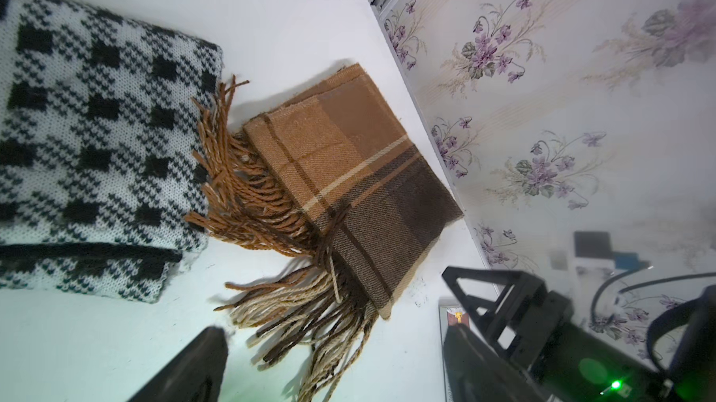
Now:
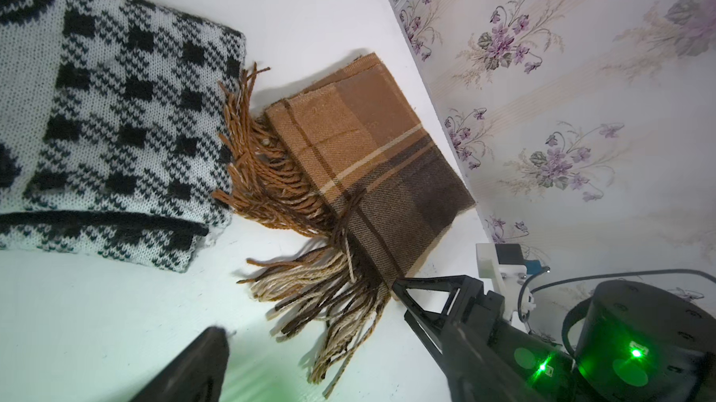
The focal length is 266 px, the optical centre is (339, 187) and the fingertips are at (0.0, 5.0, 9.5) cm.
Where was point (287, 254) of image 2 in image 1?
[269, 276]
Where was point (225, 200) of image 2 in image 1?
[200, 223]
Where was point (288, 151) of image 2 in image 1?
[268, 168]
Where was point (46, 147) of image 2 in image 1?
out of view
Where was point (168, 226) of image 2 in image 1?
[136, 254]
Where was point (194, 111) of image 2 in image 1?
[166, 129]
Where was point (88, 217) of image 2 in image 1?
[43, 250]
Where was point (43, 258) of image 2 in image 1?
out of view
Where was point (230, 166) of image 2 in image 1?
[206, 186]
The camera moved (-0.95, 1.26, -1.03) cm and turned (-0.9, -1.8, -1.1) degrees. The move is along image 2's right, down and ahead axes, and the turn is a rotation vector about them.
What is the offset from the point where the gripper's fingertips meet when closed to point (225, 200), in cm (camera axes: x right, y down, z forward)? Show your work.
In image 1: (200, 223)
Lens distortion: small, but non-square pixels can throw off triangulation
Depth ≈ 25.5 cm
Right of the camera = (x - centre x) × depth / focal length = (225 - 339) × 25.5 / 266 = -10.9 cm
Down from the camera = (y - centre y) × depth / focal length = (200 - 187) × 25.5 / 266 = 1.2 cm
Offset = (right, down, depth) - fingertips = (-10.9, 1.2, 25.5) - (0.0, 5.0, 9.5) = (-10.9, -3.8, 16.0) cm
Between the fingers? no
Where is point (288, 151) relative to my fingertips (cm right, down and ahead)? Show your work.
In image 1: (268, 168)
Lens distortion: small, but non-square pixels can throw off triangulation
Depth ≈ 30.3 cm
Right of the camera ≈ -5.8 cm
Down from the camera ≈ -3.8 cm
Offset = (right, down, depth) - fingertips = (-5.8, -3.8, 30.3) - (0.0, 5.0, 9.5) = (-5.8, -8.8, 20.8) cm
Between the fingers? no
